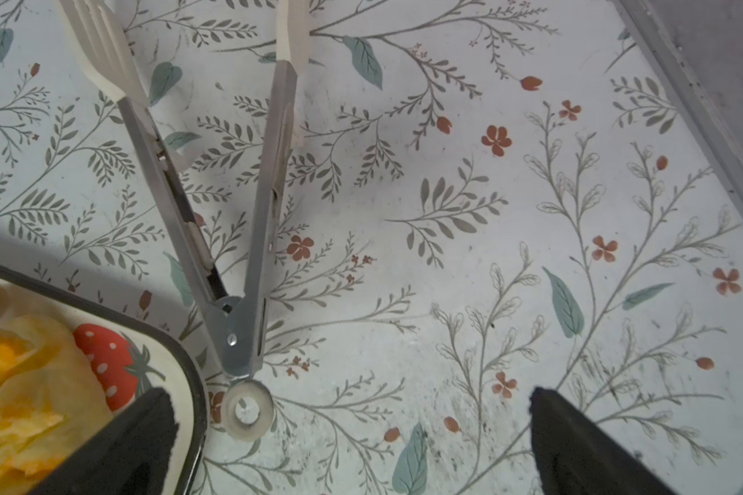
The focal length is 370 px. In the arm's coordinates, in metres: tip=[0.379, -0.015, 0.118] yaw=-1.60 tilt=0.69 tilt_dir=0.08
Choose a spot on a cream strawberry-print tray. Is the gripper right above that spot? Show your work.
Cream strawberry-print tray: pixel (138, 359)
Going straight down, the gripper lands at: (367, 347)
Gap right in the image ≈ -0.124 m
Gap up in the image ≈ -0.006 m
Image right, in the arm's axes = (cos(yaw), sin(yaw)) = (cos(-1.60), sin(-1.60)) = (-0.029, -1.000)
Image up, in the arm's axes = (-sin(yaw), cos(yaw)) = (1.000, -0.029)
Move = gap right × image right + gap up × image up = -0.124 × (-0.029, -1.000) + (-0.006) × (1.000, -0.029) = (-0.002, 0.124) m
Goal = tip + move = (0.379, -0.015) + (-0.002, 0.124) = (0.377, 0.109) m
Distance to move = √((-0.002)² + 0.124²) = 0.124 m
Lined up (within 0.02 m)? 0.124 ≥ 0.02, so no
